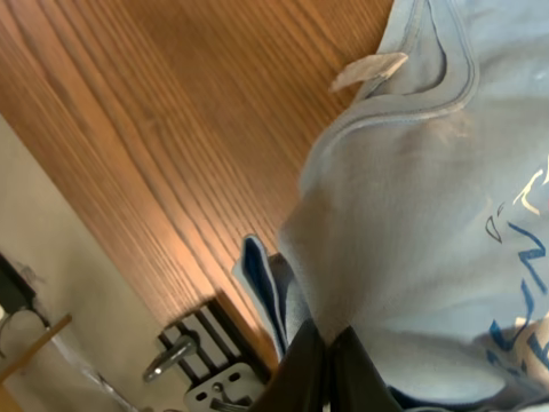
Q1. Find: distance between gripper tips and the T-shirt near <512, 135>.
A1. 235 mm

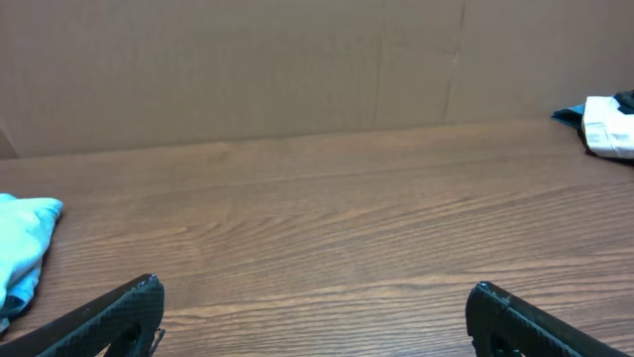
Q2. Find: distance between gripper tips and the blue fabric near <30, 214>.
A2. 417 mm

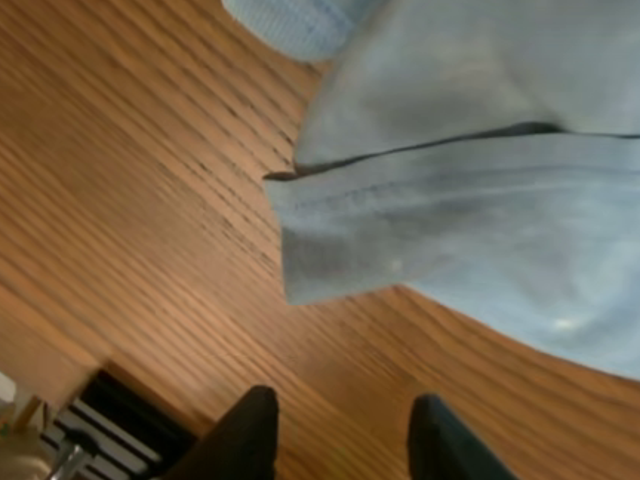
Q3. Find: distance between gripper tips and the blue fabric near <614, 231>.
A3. 106 mm

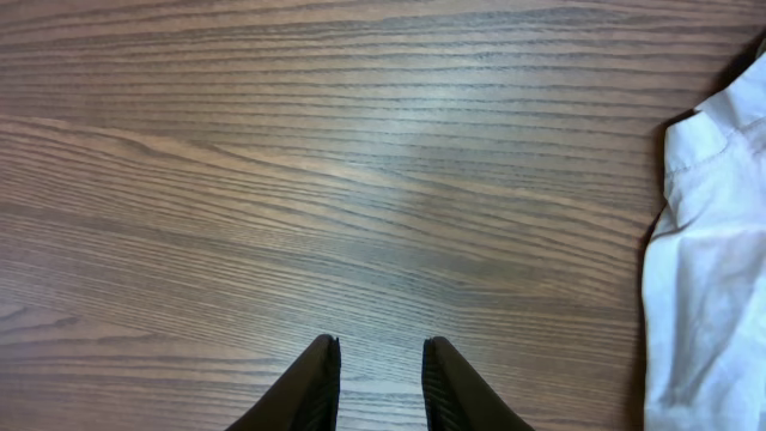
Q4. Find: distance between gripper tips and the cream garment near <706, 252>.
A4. 253 mm

